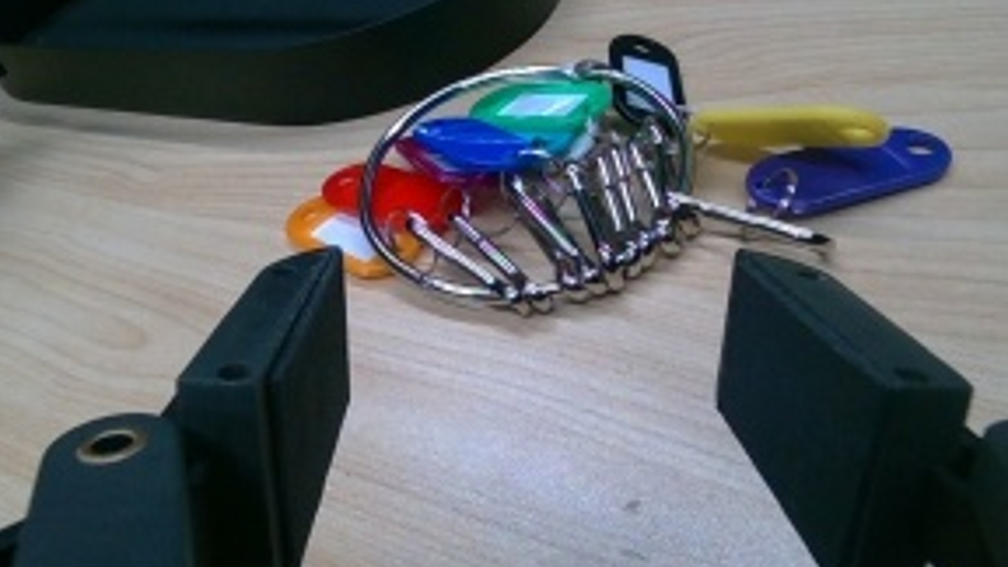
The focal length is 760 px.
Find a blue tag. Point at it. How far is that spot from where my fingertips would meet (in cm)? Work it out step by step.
Where the fingertips would meet: at (534, 323), depth ~ 11.2 cm
Blue tag: at (806, 183), depth ~ 17.6 cm
Forward = object depth - fingertip depth = 17.6 - 11.2 = 6.4 cm
Right of the fingertips ~ 6.8 cm
Down from the fingertips ~ -2.9 cm
Straight-line distance = sqrt(forward**2 + right**2 + down**2) = sqrt(6.4**2 + 6.8**2 + (-2.9)**2) = 9.8 cm
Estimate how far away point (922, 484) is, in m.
0.072
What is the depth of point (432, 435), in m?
0.159
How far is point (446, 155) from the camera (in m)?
0.202
